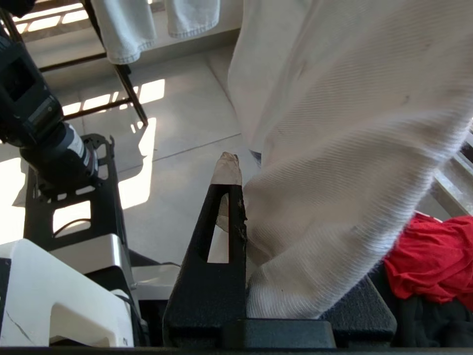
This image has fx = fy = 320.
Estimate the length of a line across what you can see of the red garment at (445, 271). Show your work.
Physical span ≈ 16.2 cm
Edges: (440, 303), (455, 218)
Span in pixels = √((455 - 440)² + (303 - 218)²) = 86 px
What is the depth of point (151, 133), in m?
1.231
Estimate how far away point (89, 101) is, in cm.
132.0
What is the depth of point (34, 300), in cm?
23.8
